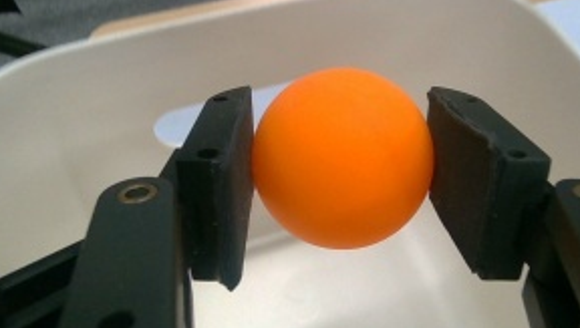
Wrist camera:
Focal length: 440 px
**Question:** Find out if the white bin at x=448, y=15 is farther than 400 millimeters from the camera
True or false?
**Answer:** false

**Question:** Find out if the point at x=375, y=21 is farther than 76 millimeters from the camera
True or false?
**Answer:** true

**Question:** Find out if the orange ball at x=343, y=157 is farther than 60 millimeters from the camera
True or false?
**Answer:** true

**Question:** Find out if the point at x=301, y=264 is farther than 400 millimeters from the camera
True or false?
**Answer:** false

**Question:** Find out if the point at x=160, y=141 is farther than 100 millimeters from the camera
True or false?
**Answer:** true

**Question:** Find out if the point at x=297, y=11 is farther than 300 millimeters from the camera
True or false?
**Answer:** false

